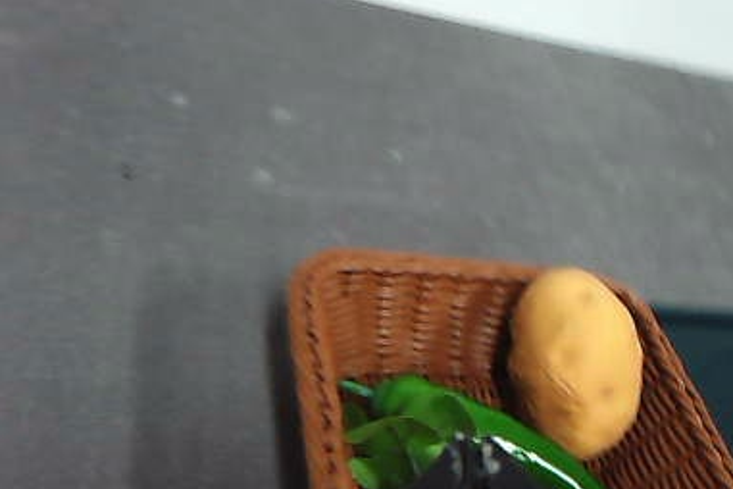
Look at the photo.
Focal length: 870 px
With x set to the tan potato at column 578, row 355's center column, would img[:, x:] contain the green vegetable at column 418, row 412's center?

No.

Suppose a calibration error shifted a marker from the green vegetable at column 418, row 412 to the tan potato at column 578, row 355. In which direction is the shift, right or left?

Right.

